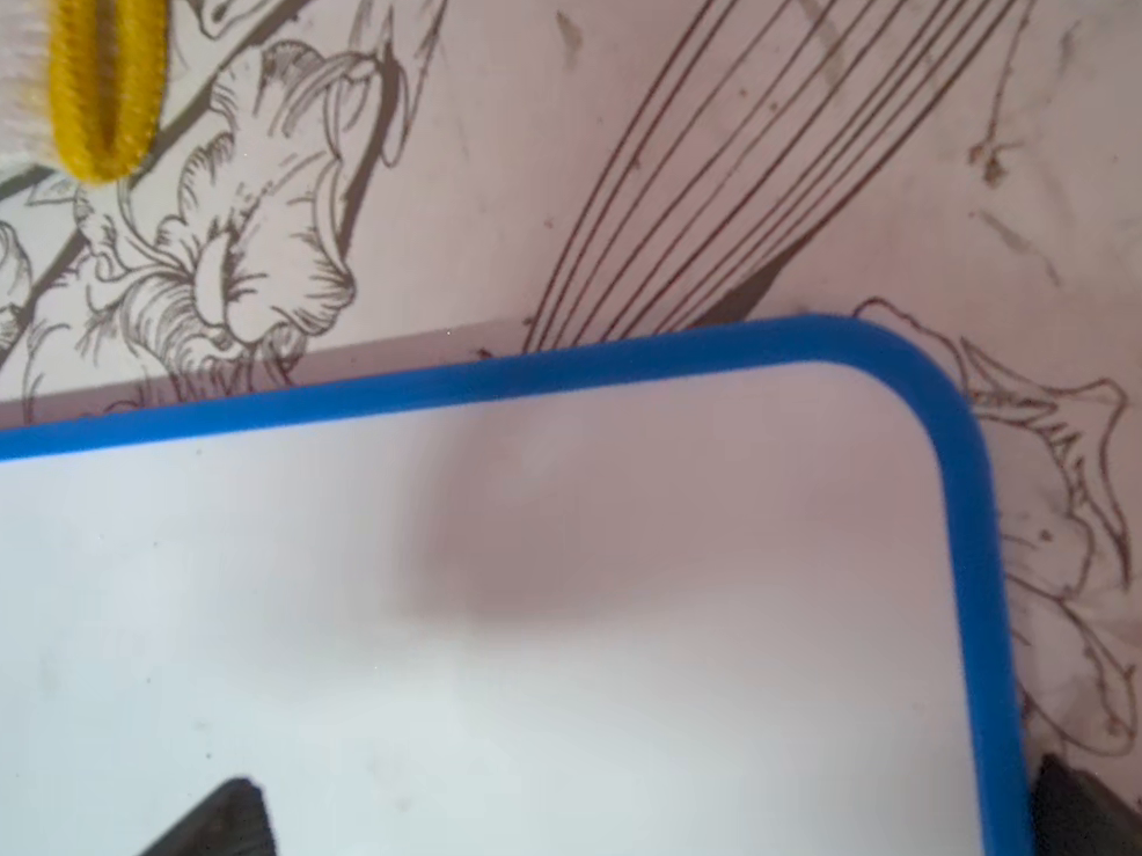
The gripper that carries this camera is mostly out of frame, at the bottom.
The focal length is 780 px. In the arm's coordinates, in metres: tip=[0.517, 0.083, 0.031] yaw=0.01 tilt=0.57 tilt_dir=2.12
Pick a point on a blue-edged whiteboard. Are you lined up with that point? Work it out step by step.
Blue-edged whiteboard: pixel (580, 629)
Going straight down, the gripper lands at: (691, 767)
Gap right in the picture ≈ -0.017 m
Gap up in the picture ≈ 0.017 m
Picture right, in the arm's axes = (cos(yaw), sin(yaw)) = (cos(0.01), sin(0.01)) = (1.000, 0.010)
Picture up, in the arm's axes = (-sin(yaw), cos(yaw)) = (-0.010, 1.000)
Move = gap right × picture right + gap up × picture up = -0.017 × (1.000, 0.010) + 0.017 × (-0.010, 1.000) = (-0.017, 0.017) m
Target = tip + move = (0.517, 0.083) + (-0.017, 0.017) = (0.500, 0.100) m
Length of the move = √((-0.017)² + 0.017²) = 0.024 m
Lined up (within 0.02 m)? 0.024 ≥ 0.02, so no
